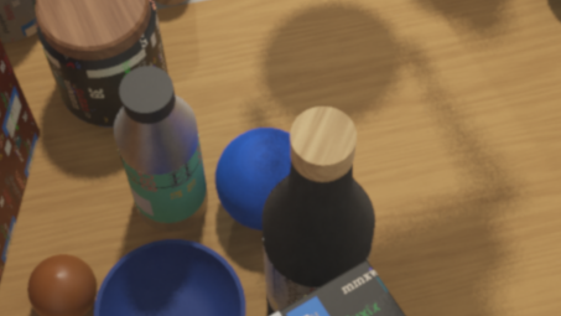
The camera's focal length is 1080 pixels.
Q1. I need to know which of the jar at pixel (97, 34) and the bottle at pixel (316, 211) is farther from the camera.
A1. jar

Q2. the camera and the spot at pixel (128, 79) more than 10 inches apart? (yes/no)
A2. Yes

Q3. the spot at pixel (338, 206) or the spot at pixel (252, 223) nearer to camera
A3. spot at pixel (338, 206)

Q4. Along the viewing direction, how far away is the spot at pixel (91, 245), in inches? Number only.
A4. 27.9

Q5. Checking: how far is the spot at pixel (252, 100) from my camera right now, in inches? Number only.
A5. 29.9

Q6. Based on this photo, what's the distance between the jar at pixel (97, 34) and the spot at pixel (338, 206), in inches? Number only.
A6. 8.9

